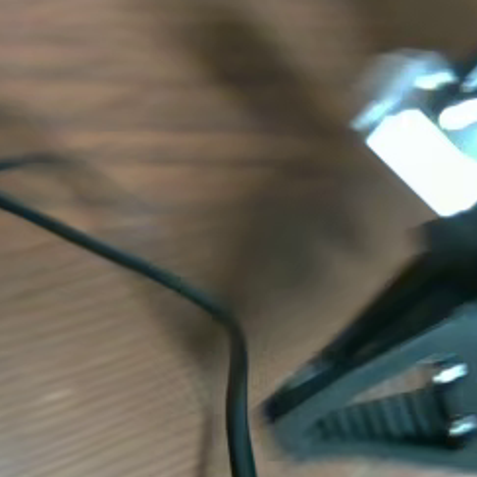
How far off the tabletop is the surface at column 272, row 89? 0.0 cm
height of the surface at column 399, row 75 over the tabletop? 12.7 cm
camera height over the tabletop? 22.7 cm
